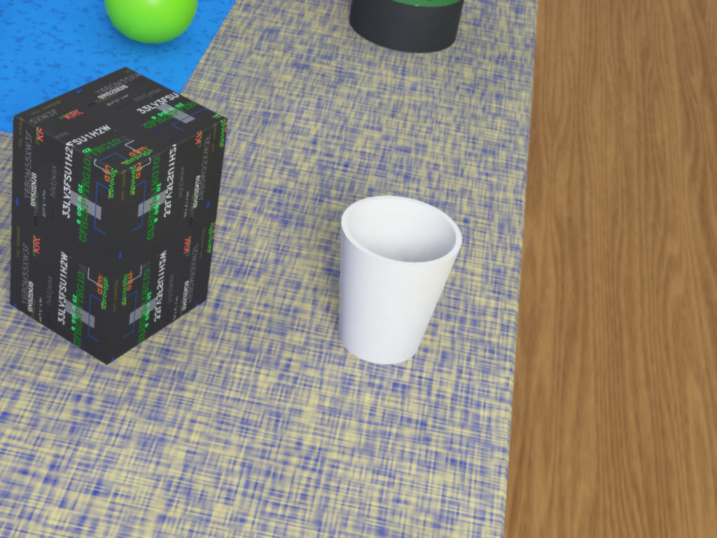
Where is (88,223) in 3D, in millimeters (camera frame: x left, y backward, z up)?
(135, -701, 23)

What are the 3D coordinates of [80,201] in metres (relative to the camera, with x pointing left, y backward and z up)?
(0.138, -0.697, 0.034)

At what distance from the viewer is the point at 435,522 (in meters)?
0.69

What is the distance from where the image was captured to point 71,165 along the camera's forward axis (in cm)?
69.0

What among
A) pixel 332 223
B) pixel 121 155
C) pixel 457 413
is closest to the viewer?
pixel 121 155

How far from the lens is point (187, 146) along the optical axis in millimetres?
710

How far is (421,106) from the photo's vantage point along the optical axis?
102.8 cm

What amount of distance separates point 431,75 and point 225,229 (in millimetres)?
281

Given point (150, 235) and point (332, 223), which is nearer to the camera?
point (150, 235)

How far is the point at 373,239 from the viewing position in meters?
0.79

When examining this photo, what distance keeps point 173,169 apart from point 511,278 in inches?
9.89

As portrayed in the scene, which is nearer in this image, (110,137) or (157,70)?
(110,137)

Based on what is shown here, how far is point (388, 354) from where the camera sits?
773 millimetres

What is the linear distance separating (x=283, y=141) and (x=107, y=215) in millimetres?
283

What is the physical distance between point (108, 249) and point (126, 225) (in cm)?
1.6

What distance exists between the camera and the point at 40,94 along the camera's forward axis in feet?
3.13

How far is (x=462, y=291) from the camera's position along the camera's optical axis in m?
0.85
